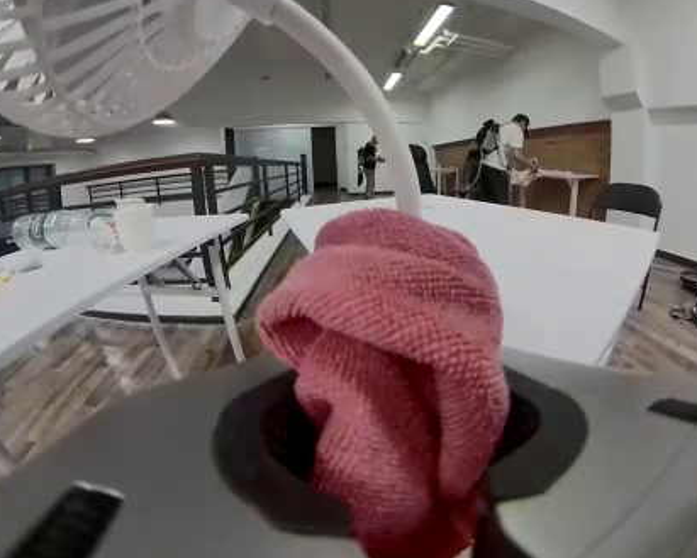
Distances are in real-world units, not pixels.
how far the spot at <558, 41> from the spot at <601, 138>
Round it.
Around 145 cm, point to point.
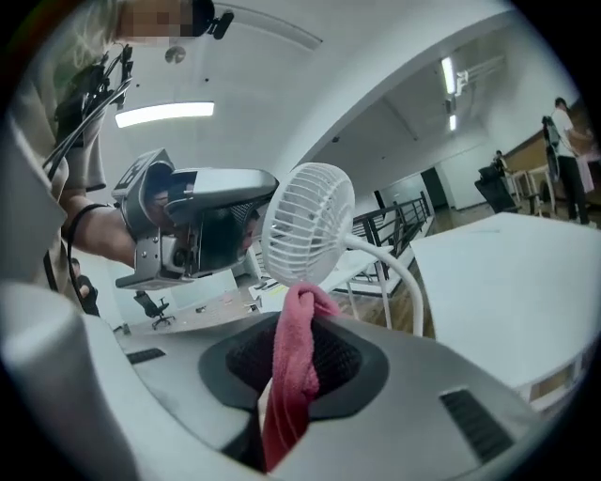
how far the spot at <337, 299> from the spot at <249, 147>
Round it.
Around 374 cm, point to point.
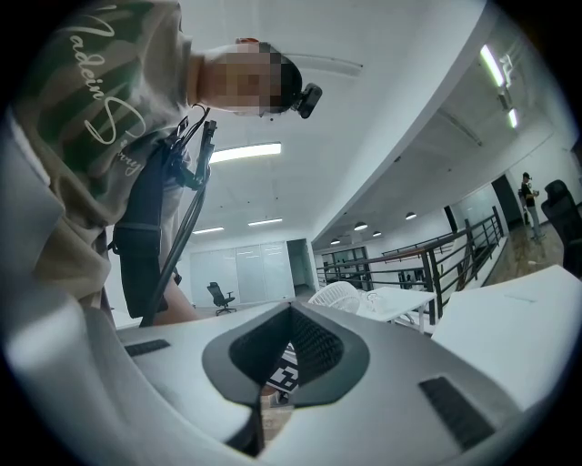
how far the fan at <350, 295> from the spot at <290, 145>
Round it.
Around 307 cm, point to point.
